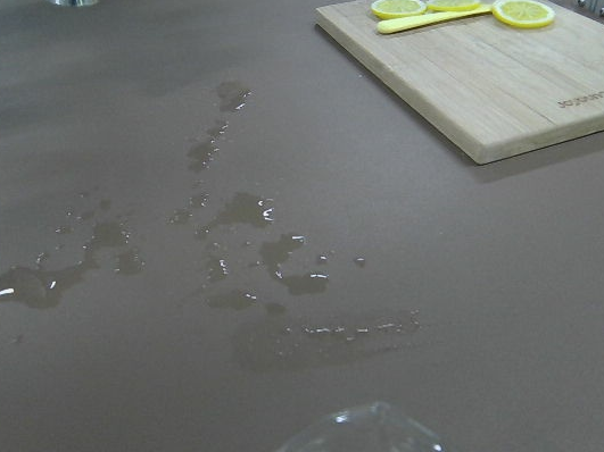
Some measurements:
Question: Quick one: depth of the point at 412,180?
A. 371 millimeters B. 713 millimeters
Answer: A

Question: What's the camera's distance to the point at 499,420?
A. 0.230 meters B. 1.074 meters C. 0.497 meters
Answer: A

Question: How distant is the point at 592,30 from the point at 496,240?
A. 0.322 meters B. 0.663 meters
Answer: A

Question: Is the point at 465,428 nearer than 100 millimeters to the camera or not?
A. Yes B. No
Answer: B

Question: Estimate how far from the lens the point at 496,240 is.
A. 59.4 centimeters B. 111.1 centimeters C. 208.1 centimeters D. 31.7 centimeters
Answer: D

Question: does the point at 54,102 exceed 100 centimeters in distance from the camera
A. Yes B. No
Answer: B

